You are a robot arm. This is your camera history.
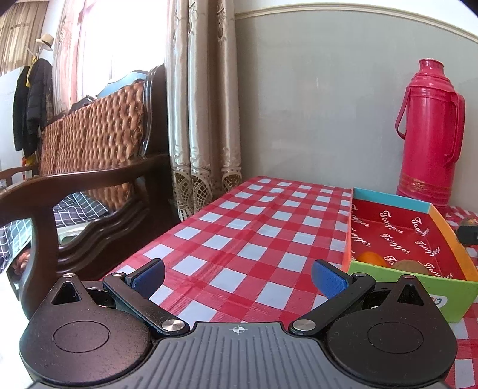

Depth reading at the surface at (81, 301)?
62 millimetres
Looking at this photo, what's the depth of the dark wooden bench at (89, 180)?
451 millimetres
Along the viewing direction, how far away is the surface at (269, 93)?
598 millimetres
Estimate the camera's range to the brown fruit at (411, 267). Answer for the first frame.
178 millimetres
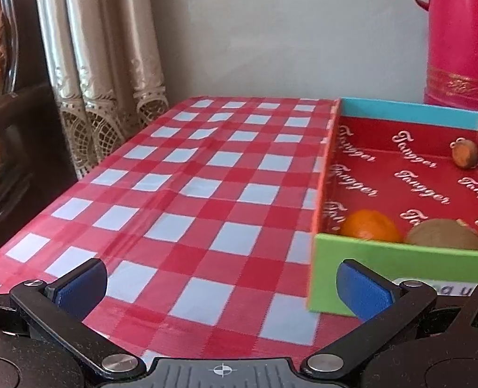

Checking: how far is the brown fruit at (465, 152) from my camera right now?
306 millimetres
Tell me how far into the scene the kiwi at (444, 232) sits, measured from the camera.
179 millimetres
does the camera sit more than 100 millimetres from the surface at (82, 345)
no
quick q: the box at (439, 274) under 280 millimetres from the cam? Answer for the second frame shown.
yes
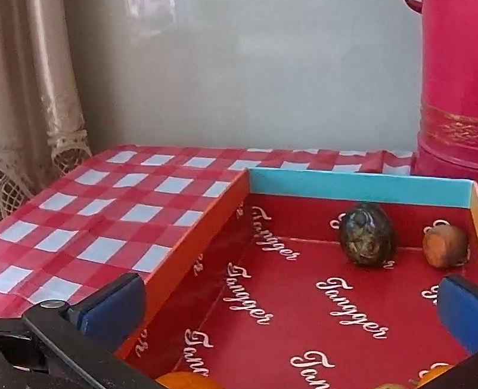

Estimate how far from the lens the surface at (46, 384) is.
66 millimetres
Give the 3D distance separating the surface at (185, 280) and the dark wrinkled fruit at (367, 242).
121 millimetres
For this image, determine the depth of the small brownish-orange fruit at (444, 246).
269 millimetres
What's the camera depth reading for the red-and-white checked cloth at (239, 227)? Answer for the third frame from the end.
358 millimetres
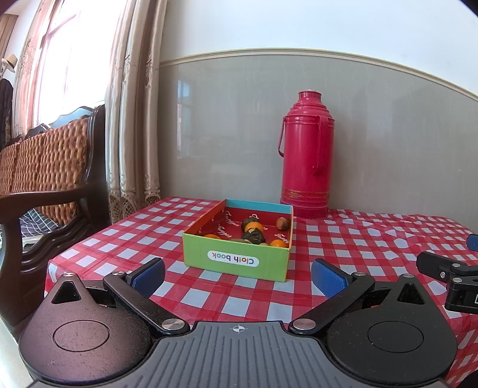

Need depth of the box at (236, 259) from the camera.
324 millimetres
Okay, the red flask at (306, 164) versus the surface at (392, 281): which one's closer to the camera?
the surface at (392, 281)
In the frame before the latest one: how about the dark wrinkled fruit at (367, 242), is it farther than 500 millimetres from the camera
no
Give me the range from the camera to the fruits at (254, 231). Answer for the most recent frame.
419 millimetres
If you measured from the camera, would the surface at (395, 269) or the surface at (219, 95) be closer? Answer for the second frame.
the surface at (395, 269)
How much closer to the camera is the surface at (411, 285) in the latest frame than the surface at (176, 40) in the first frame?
430 millimetres
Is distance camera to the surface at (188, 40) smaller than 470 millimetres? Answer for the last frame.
no
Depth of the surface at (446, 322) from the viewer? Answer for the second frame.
82 millimetres
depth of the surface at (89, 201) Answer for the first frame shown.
757 millimetres
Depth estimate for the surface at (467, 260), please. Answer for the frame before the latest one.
268 millimetres
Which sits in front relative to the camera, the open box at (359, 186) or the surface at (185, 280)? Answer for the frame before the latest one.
the surface at (185, 280)
